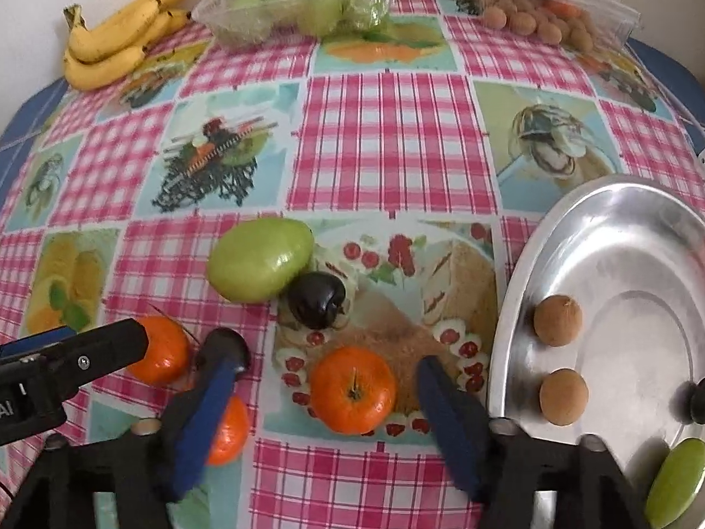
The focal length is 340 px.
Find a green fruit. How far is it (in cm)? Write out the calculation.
Position in the image: (257, 257)
Endpoints: (220, 294), (295, 220)
Span in pixels = √((295 - 220)² + (294 - 220)²) = 105 px
Real span ≈ 5.0 cm
Depth = focal length · real span / span in pixels = 340 · 5.0 / 105 = 16.2 cm
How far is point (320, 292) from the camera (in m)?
0.153
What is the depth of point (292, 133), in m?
0.217
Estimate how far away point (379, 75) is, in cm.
22.2
